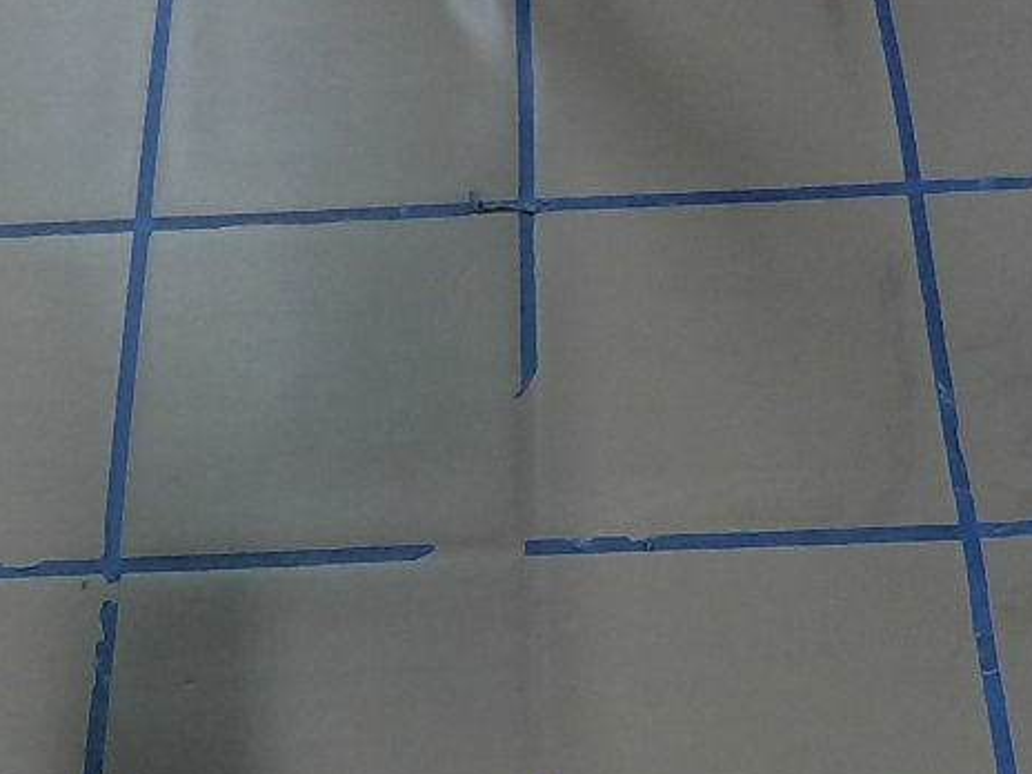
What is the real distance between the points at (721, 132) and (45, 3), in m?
0.481
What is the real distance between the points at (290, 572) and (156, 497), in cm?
9.6
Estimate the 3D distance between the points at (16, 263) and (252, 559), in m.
0.268
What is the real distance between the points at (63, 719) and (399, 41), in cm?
50.5
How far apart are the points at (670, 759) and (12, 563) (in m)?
0.395
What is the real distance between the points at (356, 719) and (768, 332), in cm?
34.1
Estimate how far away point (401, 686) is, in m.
0.856
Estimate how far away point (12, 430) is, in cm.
93.9
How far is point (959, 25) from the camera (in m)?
1.023
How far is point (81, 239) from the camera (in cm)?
99.2
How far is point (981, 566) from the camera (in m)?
0.863
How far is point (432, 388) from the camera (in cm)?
93.1
